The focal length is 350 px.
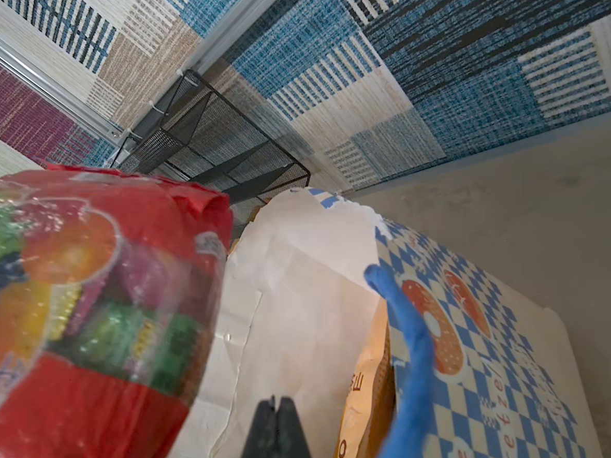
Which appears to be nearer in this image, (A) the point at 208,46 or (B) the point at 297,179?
(A) the point at 208,46

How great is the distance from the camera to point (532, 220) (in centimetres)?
45.9

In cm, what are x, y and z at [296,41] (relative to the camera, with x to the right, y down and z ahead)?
(-1.5, -26.9, 53.1)

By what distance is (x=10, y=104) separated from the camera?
0.710 metres

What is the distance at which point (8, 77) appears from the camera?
71.3 centimetres

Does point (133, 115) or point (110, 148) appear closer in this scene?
point (133, 115)

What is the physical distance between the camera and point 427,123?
23.11 inches

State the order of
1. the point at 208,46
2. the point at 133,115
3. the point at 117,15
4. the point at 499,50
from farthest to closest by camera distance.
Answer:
the point at 133,115 → the point at 117,15 → the point at 208,46 → the point at 499,50

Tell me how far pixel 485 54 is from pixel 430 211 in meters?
0.216

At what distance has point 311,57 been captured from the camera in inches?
21.53

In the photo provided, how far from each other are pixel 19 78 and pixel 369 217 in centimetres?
90.7

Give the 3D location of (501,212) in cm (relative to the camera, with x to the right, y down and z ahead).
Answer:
(25.8, -2.0, 49.1)

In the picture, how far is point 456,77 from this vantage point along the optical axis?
1.678ft

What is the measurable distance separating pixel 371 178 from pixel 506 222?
0.952 feet

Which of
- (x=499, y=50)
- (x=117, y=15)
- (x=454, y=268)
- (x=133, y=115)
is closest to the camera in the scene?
(x=454, y=268)

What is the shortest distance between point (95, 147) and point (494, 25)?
2.775 feet

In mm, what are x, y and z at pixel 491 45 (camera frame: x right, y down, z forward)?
(235, -220, 465)

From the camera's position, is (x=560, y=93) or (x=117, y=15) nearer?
(x=560, y=93)

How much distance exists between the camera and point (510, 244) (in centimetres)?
46.1

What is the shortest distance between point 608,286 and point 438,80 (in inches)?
12.33

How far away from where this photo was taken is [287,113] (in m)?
0.654

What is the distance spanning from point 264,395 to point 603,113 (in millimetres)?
551

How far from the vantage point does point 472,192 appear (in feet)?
1.772
